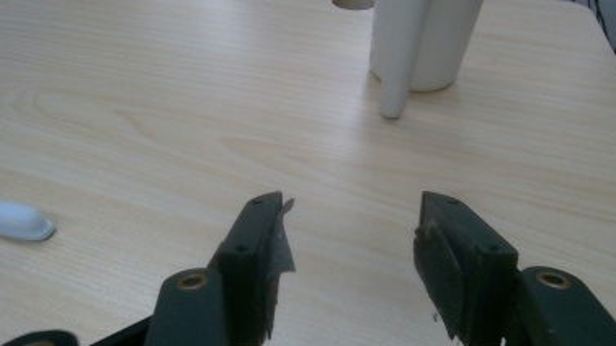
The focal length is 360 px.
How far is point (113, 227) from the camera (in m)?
0.189
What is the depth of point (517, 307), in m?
0.069
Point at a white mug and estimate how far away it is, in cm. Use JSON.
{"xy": [422, 28], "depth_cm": 19.8}
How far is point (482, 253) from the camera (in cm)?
7.1
